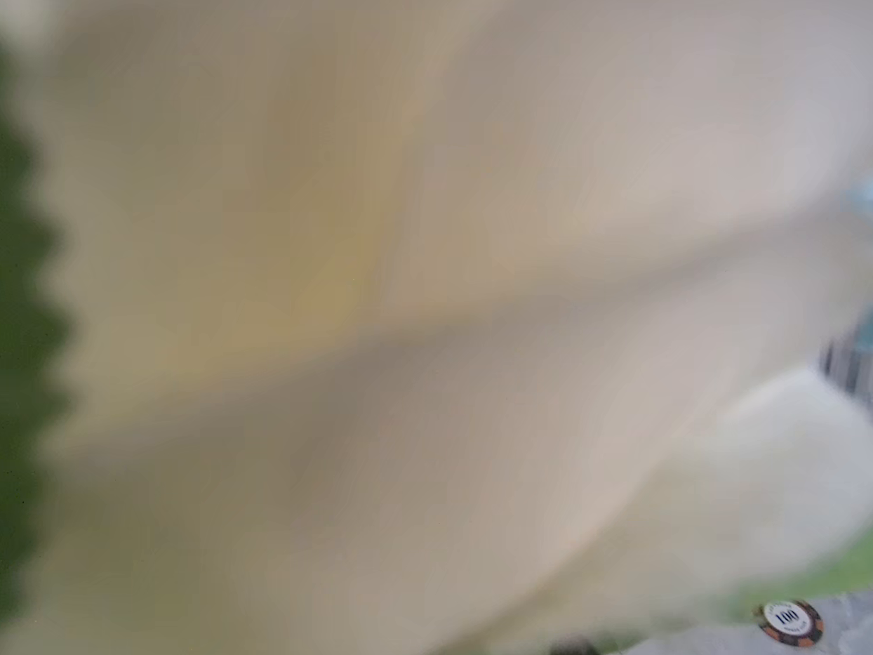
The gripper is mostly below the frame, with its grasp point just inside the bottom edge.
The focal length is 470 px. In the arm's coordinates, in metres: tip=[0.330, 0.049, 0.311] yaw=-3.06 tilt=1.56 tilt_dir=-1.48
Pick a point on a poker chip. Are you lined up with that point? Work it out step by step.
Poker chip: pixel (792, 624)
Going straight down, the gripper lands: below the picture
Offset right in the picture ≈ 0.217 m
Offset up in the picture ≈ 0.170 m
Picture right, in the arm's axes = (cos(yaw), sin(yaw)) = (cos(-3.06), sin(-3.06)) = (-0.997, -0.082)
Picture up, in the arm's axes = (-sin(yaw), cos(yaw)) = (0.082, -0.997)
Move = offset right × picture right + offset up × picture up = 0.217 × (-0.997, -0.082) + 0.170 × (0.082, -0.997) = (-0.202, -0.187) m
Goal = tip + move = (0.330, 0.049) + (-0.202, -0.187) = (0.128, -0.138) m
Length of the move = √((-0.202)² + (-0.187)²) = 0.275 m
Lined up (within 0.02 m)? 0.275 ≥ 0.02, so no
